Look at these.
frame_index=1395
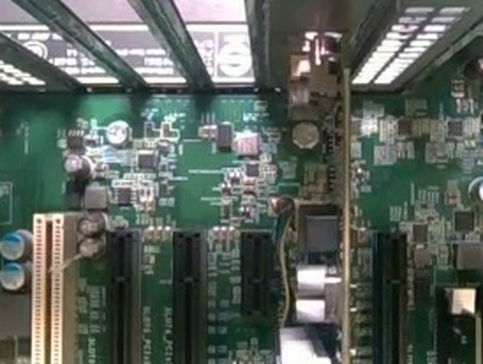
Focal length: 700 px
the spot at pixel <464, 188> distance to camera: 214 mm
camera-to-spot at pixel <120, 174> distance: 219 mm
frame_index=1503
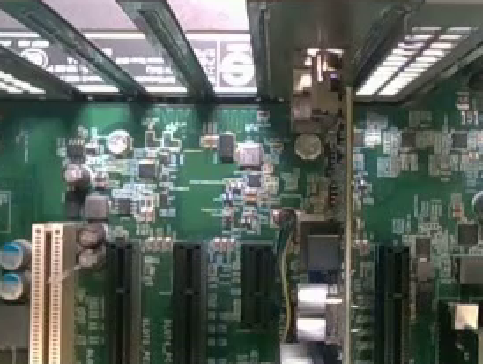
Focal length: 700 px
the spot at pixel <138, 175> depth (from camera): 217 mm
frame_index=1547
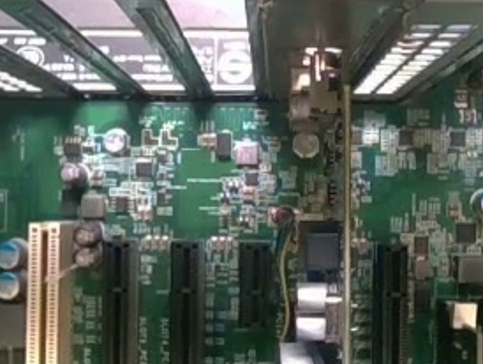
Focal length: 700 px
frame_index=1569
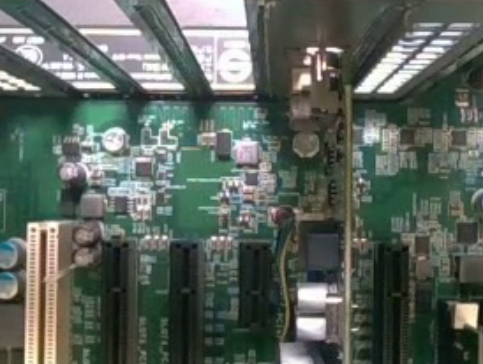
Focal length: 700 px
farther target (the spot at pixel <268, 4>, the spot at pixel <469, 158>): the spot at pixel <469, 158>
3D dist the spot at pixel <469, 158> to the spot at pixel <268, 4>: 122 mm
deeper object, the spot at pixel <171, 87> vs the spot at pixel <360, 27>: the spot at pixel <171, 87>
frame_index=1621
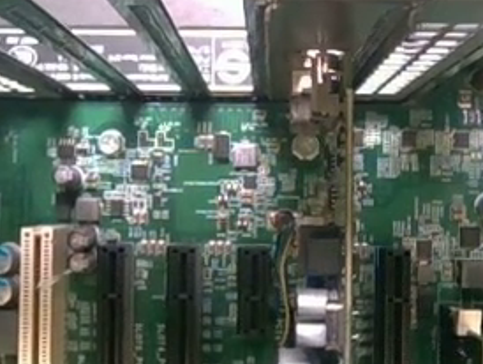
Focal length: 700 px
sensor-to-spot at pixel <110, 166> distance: 211 mm
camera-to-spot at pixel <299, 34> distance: 123 mm
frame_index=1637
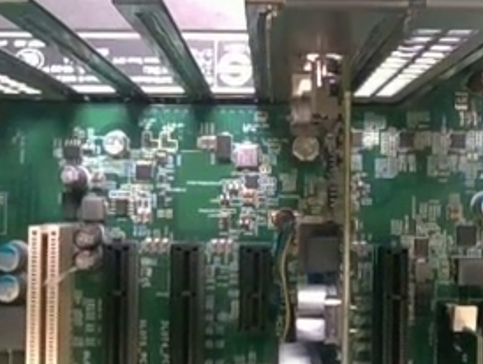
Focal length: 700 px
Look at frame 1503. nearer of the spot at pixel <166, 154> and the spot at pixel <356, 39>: the spot at pixel <356, 39>
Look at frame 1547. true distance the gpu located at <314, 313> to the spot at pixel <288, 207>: 60 mm
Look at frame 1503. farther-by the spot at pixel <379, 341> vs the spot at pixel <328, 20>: 92 mm
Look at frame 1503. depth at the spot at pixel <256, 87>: 199 mm
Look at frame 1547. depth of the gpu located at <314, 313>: 158 mm
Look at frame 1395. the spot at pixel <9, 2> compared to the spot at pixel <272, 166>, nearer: the spot at pixel <9, 2>
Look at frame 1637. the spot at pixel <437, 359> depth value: 210 mm
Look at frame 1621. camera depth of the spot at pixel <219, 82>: 198 mm
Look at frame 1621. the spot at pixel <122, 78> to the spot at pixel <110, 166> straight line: 35 mm
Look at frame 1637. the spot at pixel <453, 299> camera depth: 210 mm
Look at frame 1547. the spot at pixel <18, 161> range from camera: 217 mm
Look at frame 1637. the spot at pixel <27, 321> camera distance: 202 mm
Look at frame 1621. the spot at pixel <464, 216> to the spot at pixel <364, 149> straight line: 36 mm
